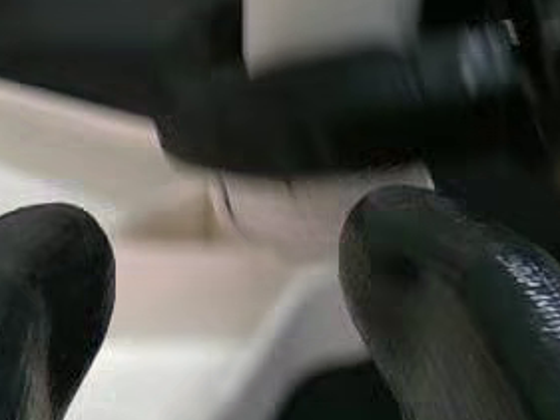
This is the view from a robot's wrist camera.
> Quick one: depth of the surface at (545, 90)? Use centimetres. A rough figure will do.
Close to 14 cm.
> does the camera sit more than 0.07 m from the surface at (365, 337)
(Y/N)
Y
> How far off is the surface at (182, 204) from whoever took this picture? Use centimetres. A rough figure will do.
About 19 cm from the camera.
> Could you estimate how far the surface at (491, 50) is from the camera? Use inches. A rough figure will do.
Around 5 in.
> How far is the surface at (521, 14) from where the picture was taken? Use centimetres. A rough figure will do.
It's 14 cm away.
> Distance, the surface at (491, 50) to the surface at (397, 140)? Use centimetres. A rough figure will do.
Approximately 2 cm.
